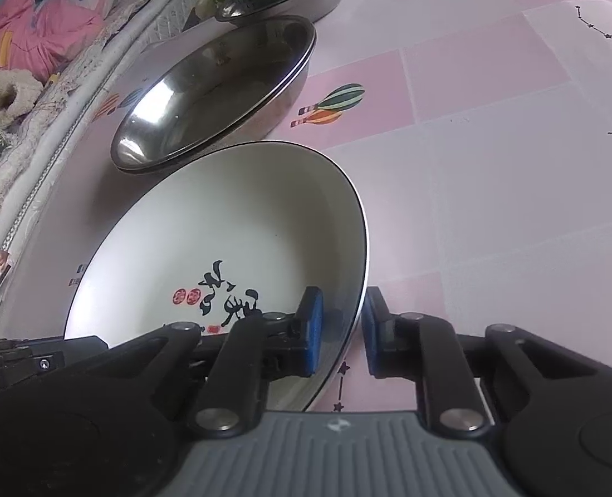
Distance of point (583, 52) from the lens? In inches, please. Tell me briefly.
From the lens, point (583, 52) is about 7.9 in away.
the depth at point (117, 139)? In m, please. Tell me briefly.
The range from the camera to point (117, 139) is 0.328 m.
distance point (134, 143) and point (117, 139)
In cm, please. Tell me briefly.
Measured point to point, point (134, 143) and point (117, 139) are 1.6 cm apart.
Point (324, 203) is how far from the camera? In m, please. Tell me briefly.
Point (324, 203) appears at a camera distance of 0.180 m.
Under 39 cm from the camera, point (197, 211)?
Yes
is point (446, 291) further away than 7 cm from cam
Yes
